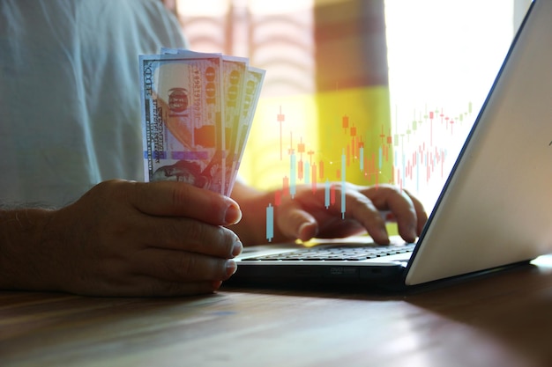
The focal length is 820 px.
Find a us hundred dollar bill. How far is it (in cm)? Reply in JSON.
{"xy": [230, 107], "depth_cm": 65.5}
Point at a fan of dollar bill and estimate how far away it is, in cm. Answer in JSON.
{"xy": [196, 115], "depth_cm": 64.5}
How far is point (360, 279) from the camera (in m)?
0.582
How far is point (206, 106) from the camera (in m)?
0.646
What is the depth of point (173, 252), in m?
0.612
